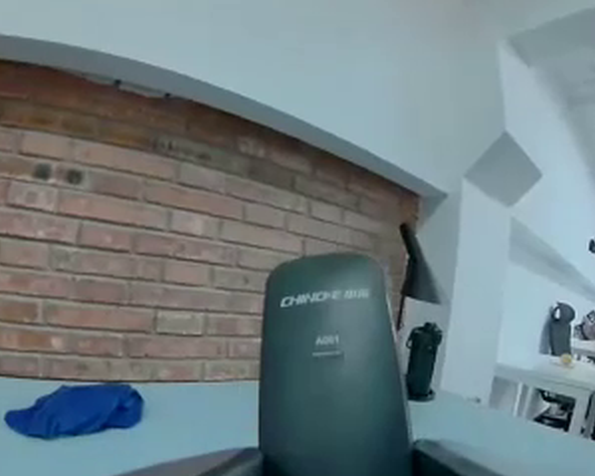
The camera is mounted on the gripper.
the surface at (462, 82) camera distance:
103.6 centimeters
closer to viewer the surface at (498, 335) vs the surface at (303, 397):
The surface at (303, 397)
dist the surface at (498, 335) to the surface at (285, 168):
106.6 centimeters
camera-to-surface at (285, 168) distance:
84.5 centimeters
